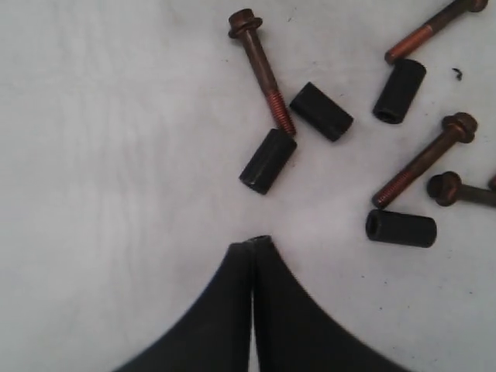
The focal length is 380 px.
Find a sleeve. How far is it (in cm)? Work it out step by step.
Position in the image: (267, 160)
Edge pixels: (250, 188), (287, 133)
Size in the image = sqrt((287 - 250)**2 + (188 - 133)**2) = 66 px
Physical size ~ 3.5 cm
Depth = focal length * physical size / size in the image = 380 * 3.5 / 66 = 20.2 cm
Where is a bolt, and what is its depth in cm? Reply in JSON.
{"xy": [422, 159], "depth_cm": 21.6}
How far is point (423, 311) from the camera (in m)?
0.22
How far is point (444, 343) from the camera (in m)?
0.22
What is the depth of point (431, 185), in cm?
22.1
